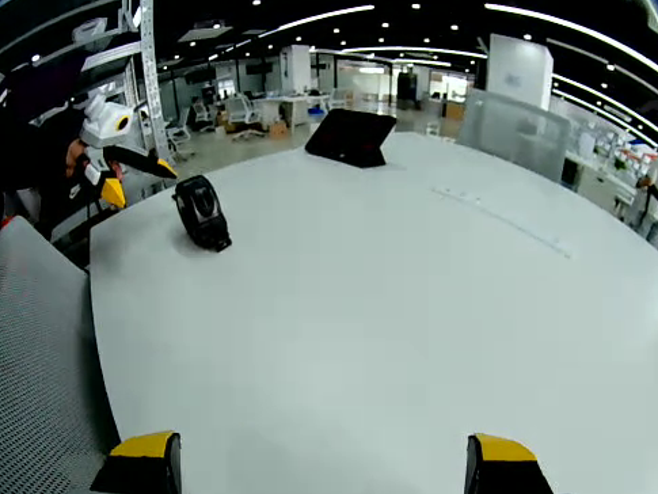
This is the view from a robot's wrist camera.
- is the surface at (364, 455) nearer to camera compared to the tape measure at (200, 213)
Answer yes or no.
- yes
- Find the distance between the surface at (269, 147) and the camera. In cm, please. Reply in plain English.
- Along the camera's viewing axis, the surface at (269, 147) is 337.4cm out.
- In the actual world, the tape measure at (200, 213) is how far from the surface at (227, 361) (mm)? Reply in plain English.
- The segment joining the tape measure at (200, 213) and the surface at (227, 361) has a length of 213mm.
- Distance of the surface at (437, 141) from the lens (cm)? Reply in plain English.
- The z-distance from the camera to the surface at (437, 141) is 88.4cm.
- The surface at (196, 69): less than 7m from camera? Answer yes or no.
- yes
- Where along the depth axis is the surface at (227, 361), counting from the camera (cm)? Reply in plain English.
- The z-distance from the camera to the surface at (227, 361) is 20.6cm.
